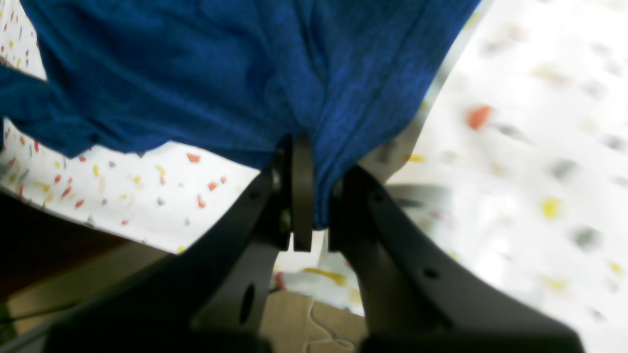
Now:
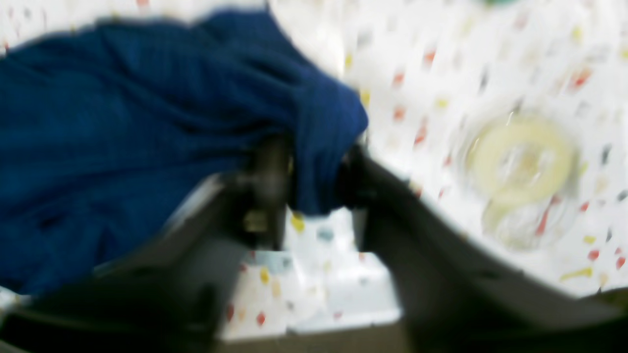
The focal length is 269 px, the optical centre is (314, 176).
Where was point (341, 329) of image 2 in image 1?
out of view
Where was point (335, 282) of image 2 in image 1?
[563, 307]
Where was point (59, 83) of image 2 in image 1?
out of view
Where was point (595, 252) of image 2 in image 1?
out of view
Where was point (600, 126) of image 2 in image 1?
out of view
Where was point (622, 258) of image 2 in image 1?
out of view
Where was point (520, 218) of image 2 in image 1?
out of view
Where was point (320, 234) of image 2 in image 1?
[578, 233]
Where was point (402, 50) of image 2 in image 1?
out of view
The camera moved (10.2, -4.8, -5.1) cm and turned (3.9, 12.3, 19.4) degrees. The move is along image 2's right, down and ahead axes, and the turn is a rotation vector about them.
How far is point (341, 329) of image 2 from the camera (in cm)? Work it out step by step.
In image 1: out of view, so can't triangulate
Depth by eye ≈ 22.2 cm
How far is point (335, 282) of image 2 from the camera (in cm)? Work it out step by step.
In image 1: (563, 307)
Lens distortion: small
With the camera's turn undone = (563, 307) rotated by (-3.9, -12.3, -19.4) degrees = (503, 237)
Shift in x = 503 − 335 = 168 px
Pixels from centre = 503 − 314 = 189 px
Depth = (focal length × move right − pixels from centre × move ahead) / shift = (269 × 10.2 − 189 × (-5.1)) / 168 = (2743.8 − (-963.9)) / 168 = 3707.7 / 168 = 22.1 cm
